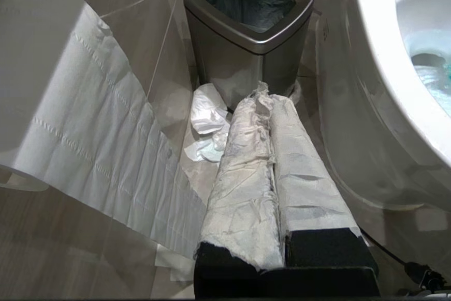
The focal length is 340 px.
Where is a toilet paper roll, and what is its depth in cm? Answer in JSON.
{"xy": [19, 86], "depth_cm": 15.5}
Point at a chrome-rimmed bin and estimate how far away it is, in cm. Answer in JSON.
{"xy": [248, 30], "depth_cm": 59.2}
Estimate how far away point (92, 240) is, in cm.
40.9
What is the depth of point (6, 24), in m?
0.16
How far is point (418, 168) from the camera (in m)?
0.41
